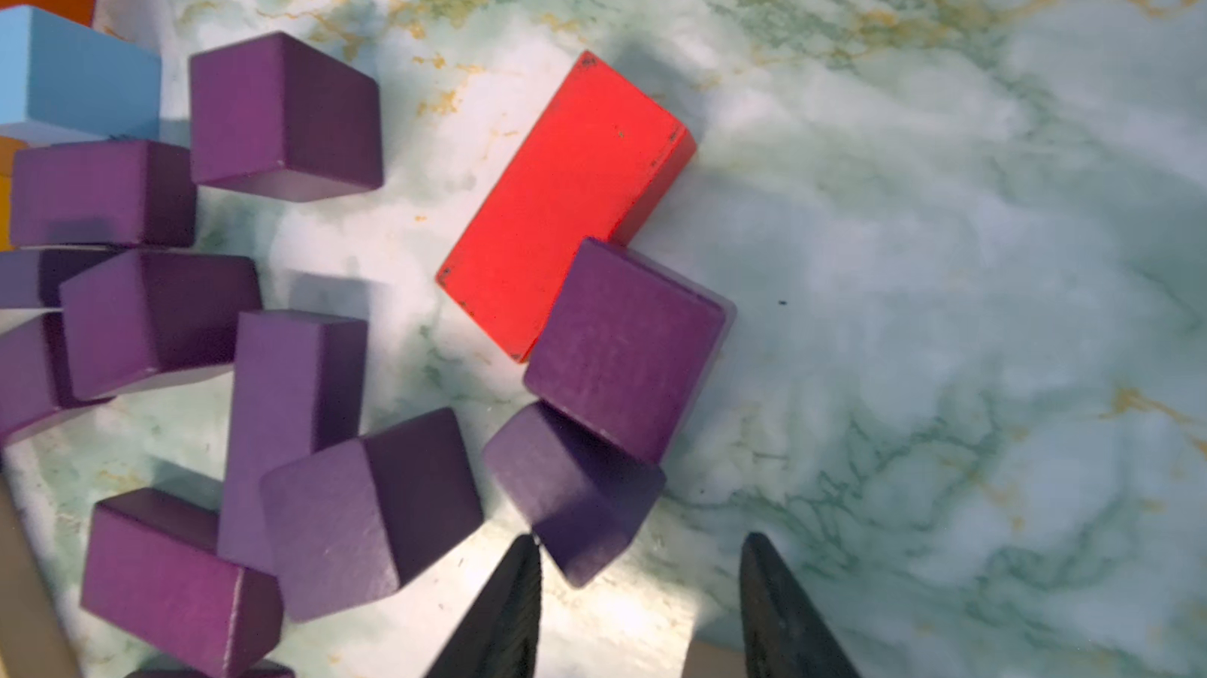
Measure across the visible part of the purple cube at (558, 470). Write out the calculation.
Actual span ≈ 3.0 cm
Opposite edges: (508, 420), (631, 543)
Span in the image = sqrt((631 - 508)^2 + (543 - 420)^2) = 174 px
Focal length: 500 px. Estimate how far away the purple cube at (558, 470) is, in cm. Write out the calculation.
Depth = focal length * actual span / span in the image = 500 * 3.0 / 174 = 8.6 cm
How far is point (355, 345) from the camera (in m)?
0.135
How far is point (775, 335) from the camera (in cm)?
11.4
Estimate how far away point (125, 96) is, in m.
0.155
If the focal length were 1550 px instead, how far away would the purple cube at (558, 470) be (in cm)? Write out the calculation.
Depth = focal length * actual span / span in the image = 1550 * 3.0 / 174 = 26.7 cm
